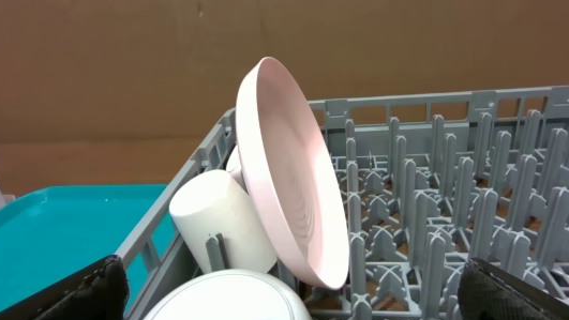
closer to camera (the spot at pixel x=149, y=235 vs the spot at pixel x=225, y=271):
the spot at pixel x=225, y=271
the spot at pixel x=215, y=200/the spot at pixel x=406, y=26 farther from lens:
the spot at pixel x=406, y=26
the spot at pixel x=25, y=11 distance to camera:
624 millimetres
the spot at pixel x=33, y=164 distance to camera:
664 millimetres
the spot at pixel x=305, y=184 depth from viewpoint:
331 millimetres
